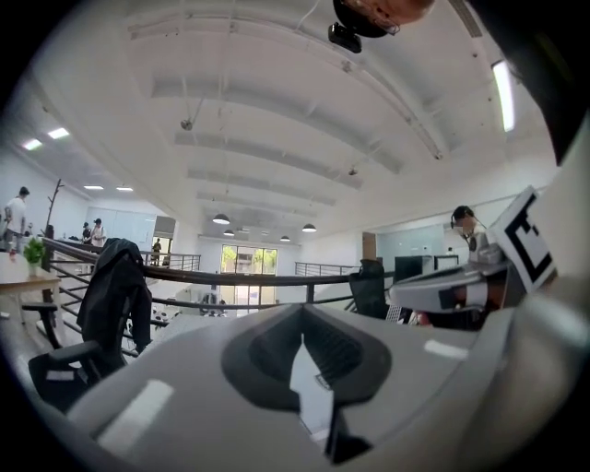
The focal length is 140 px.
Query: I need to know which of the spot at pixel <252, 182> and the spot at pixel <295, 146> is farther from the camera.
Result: spot at pixel <252, 182>
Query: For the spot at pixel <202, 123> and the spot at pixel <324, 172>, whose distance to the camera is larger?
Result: spot at pixel <324, 172>
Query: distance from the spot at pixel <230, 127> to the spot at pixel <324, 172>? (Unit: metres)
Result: 2.27
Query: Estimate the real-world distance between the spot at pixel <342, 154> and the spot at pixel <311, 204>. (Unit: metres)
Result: 2.19
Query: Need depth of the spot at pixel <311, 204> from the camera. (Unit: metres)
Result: 4.69
